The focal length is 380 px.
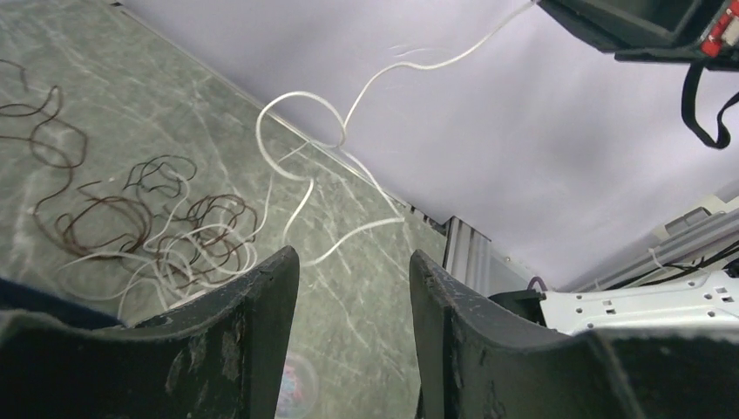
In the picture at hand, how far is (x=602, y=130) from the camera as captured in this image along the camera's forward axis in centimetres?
55.9

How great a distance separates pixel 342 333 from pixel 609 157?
0.486 metres

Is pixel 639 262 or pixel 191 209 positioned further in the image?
pixel 639 262

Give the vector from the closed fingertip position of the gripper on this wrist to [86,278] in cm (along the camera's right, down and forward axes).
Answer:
(-25.4, 4.4, 19.4)

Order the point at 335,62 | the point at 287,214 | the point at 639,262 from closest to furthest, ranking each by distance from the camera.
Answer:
1. the point at 287,214
2. the point at 335,62
3. the point at 639,262

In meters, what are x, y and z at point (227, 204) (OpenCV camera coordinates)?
(-0.177, -0.009, 0.474)

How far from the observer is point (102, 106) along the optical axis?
463 millimetres

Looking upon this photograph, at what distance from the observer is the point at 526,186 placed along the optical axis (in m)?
0.647

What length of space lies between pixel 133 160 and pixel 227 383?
17.79 inches

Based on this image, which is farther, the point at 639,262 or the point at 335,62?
the point at 639,262

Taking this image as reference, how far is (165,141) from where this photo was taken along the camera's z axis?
0.480 meters

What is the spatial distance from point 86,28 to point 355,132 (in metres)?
0.418

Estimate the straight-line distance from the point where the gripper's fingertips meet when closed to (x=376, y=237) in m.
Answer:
0.430

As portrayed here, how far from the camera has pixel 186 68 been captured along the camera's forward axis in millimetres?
583

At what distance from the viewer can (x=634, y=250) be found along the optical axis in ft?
2.191

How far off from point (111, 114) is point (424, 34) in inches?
16.96

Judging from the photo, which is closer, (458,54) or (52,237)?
(52,237)

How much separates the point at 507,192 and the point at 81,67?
2.173 feet

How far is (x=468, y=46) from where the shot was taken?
53.8 cm

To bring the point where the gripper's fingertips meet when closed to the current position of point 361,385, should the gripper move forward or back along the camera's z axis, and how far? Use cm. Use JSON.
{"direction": "forward", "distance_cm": 27.3}

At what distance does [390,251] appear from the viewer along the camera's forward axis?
1.897 feet

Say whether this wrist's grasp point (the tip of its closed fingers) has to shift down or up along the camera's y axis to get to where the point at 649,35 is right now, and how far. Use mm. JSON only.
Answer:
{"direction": "up", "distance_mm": 93}

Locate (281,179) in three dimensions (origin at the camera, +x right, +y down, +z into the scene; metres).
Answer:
(-0.126, -0.047, 0.550)

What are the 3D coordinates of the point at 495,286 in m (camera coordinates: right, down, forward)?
(0.223, 0.131, 0.659)

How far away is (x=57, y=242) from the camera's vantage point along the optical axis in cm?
34.9

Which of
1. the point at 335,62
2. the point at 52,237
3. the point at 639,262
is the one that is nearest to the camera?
the point at 52,237

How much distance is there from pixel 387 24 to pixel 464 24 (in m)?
0.110
